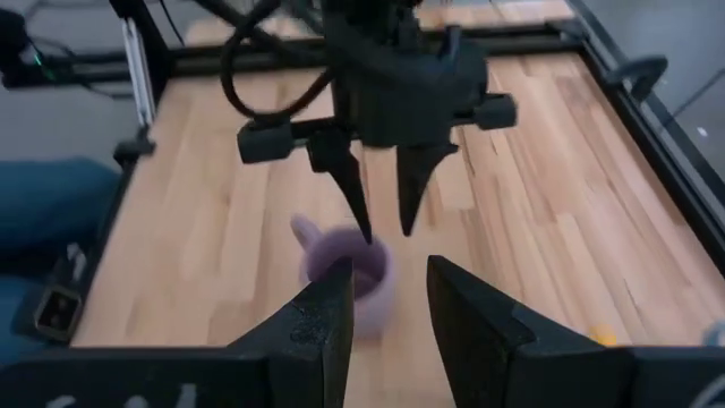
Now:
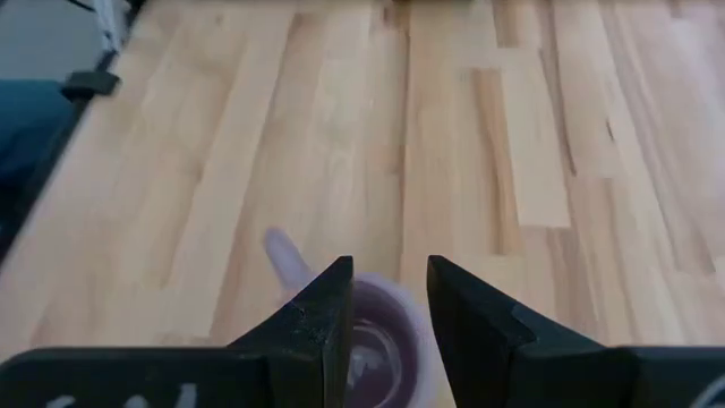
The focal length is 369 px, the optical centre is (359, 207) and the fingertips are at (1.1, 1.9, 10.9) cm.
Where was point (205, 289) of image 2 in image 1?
[246, 272]
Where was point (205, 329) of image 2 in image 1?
[250, 295]
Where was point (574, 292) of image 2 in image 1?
[480, 248]
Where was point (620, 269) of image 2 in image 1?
[505, 230]
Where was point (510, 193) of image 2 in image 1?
[436, 190]
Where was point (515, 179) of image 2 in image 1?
[439, 181]
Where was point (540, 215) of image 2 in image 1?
[456, 202]
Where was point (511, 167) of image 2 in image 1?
[435, 174]
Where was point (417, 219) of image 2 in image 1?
[380, 211]
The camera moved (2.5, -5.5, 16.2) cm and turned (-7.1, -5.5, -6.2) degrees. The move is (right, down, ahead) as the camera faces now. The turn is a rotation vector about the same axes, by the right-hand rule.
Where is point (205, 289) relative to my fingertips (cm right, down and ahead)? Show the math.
In image 1: (246, 272)
Lens distortion: small
With the camera's turn undone = (246, 272) rotated by (7.1, 5.5, 6.2) degrees = (281, 214)
Shift in x = 281 − 205 = 76 px
Pixels from centre = 281 − 359 = -78 px
Depth = (focal length × move right − pixels from centre × move ahead) / shift = (369 × 2.5 − (-78) × 16.2) / 76 = (922.5 − (-1263.6)) / 76 = 2186.1 / 76 = 28.8 cm
Right of the camera = (x − centre x) × depth / focal length = (205 − 359) × 28.8 / 369 = -12.0 cm
Down from the camera = (y − centre y) × depth / focal length = (289 − 207) × 28.8 / 369 = 6.4 cm
Offset = (right, down, depth) − fingertips = (-12.0, 6.4, 28.8) − (1.1, 1.9, 10.9) = (-13.1, 4.5, 17.9) cm
Would closing now pinch that exact spot? no
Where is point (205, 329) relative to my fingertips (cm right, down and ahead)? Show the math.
In image 1: (250, 295)
Lens distortion: small
With the camera's turn undone = (250, 295) rotated by (7.1, 5.5, 6.2) degrees = (283, 237)
Shift in y = 237 − 329 = -92 px
Pixels from centre = 237 − 207 = 30 px
Depth = (focal length × move down − pixels from centre × move ahead) / shift = (369 × (-5.5) − 30 × 16.2) / (-92) = (-2029.5 − 486) / (-92) = -2515.5 / (-92) = 27.3 cm
Right of the camera = (x − centre x) × depth / focal length = (205 − 359) × 27.3 / 369 = -11.4 cm
Down from the camera = (y − centre y) × depth / focal length = (329 − 207) × 27.3 / 369 = 9.0 cm
Offset = (right, down, depth) − fingertips = (-11.4, 9.0, 27.3) − (1.1, 1.9, 10.9) = (-12.5, 7.1, 16.4) cm
Would closing now pinch that exact spot? no
